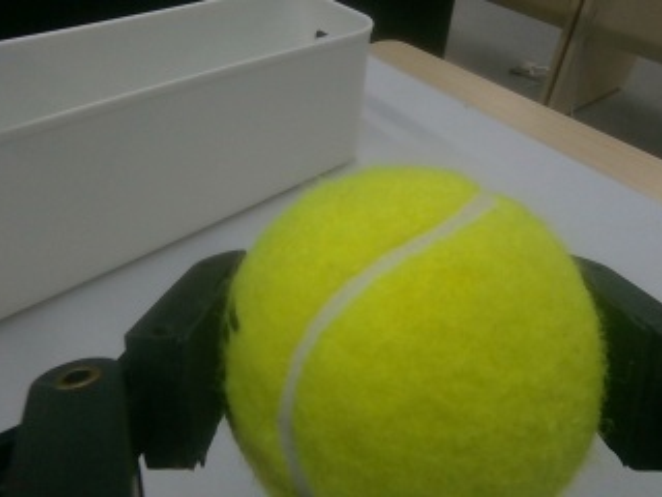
Prompt: So how far is the ball seen at (412,332) from pixel (387,152) (cm)? Number only.
Response: 30.2

Prompt: Pixel (21,160) further away than pixel (352,344)?
Response: Yes

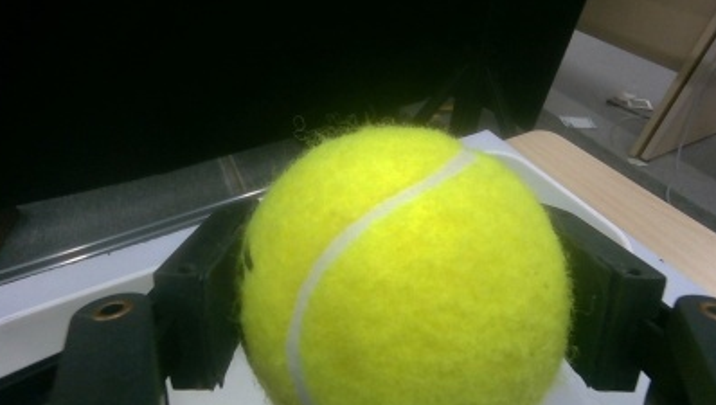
Prompt: So how far is pixel (71,310) from pixel (193,40) (cm)? Number only.
Response: 92.6

Prompt: Pixel (89,159) further away than pixel (592,40)?
Response: No

